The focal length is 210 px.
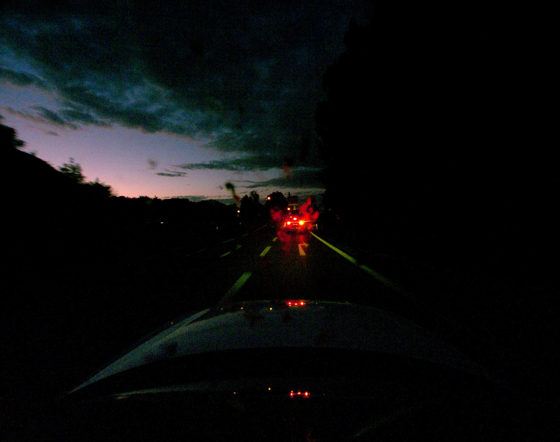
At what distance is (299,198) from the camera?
4977 cm

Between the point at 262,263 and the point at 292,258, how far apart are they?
1.53 m

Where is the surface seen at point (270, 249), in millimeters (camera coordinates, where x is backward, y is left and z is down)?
(-10802, 714, 1525)

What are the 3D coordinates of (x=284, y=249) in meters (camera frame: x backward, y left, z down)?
(-10.94, -0.05, 1.52)

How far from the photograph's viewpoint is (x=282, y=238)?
651 inches

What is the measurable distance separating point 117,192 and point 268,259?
3902cm

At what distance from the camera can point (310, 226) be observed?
33.3 meters

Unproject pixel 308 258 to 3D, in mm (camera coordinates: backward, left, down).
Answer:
(-8225, -971, 1511)

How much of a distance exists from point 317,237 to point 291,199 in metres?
33.5

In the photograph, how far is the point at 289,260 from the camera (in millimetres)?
7994

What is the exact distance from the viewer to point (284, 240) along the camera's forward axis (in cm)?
1506

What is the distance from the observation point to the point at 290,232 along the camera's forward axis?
23638 mm

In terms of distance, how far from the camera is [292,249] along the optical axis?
421 inches

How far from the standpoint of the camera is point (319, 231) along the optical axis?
25110 mm

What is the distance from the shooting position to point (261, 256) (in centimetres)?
900
